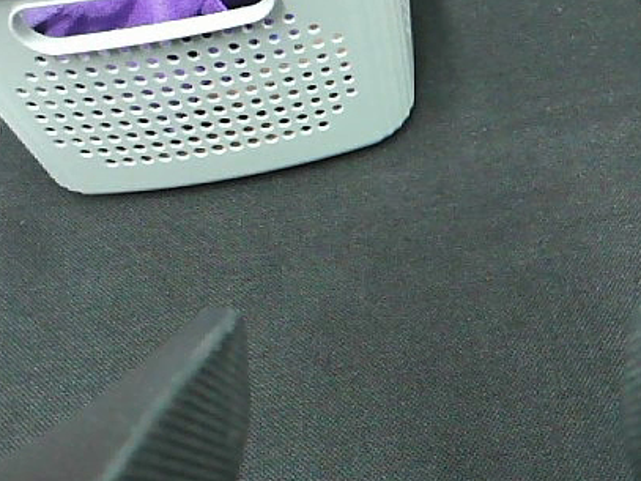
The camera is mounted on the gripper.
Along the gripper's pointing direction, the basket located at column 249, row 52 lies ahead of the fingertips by 0.287 m.
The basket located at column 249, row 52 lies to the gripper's left.
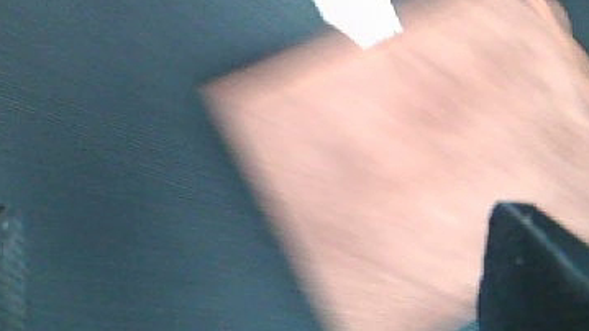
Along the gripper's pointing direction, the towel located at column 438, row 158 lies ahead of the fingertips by 0.277 m.
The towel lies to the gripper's right.
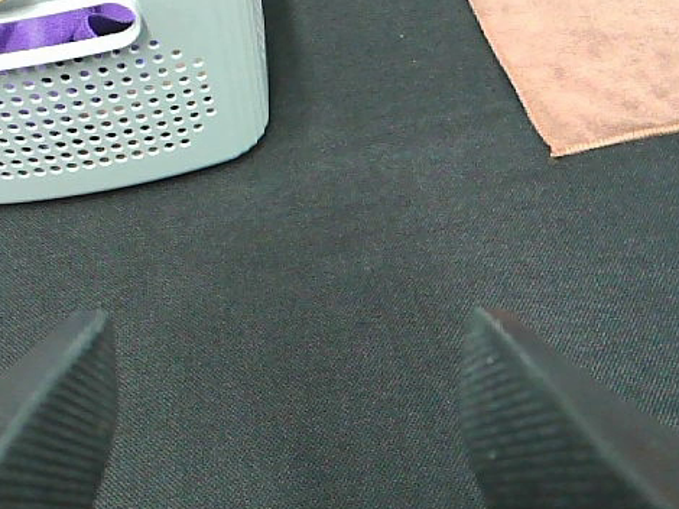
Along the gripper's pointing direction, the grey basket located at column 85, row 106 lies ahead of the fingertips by 0.295 m.
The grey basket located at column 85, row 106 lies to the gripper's left.
